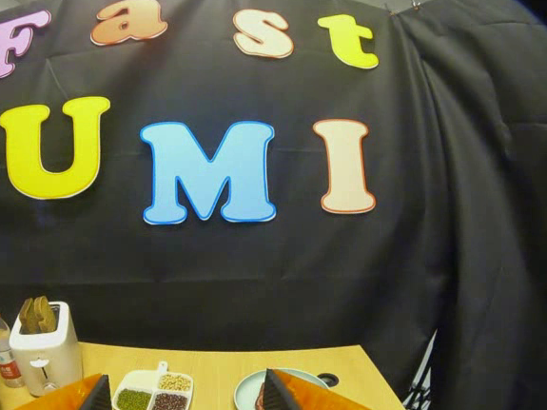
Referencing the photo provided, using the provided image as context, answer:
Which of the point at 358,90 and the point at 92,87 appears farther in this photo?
the point at 358,90

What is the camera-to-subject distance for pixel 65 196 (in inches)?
25.37

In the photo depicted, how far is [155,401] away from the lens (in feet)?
1.411

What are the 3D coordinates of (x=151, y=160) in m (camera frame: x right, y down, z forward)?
(-0.297, -0.135, 0.722)

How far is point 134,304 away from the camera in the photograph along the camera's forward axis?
2.316 ft

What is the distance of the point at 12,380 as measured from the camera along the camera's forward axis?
335mm

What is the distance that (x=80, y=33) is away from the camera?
650 millimetres

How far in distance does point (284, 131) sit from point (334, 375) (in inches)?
27.43

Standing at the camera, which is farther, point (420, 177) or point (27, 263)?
point (420, 177)

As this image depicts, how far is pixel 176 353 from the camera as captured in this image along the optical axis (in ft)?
2.071

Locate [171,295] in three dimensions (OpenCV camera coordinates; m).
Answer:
(-0.260, 0.267, 0.735)

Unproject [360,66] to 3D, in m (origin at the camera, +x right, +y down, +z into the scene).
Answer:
(0.324, -0.528, 0.909)

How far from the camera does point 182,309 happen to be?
0.741m

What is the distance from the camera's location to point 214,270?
0.764 meters

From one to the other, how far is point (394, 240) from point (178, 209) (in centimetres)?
61.9

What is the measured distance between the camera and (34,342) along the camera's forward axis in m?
0.351

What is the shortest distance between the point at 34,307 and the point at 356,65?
116.3 centimetres

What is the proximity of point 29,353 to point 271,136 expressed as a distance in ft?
2.585

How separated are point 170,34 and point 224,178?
52.1cm

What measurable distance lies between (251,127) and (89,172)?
0.438m

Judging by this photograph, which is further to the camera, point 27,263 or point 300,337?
point 300,337
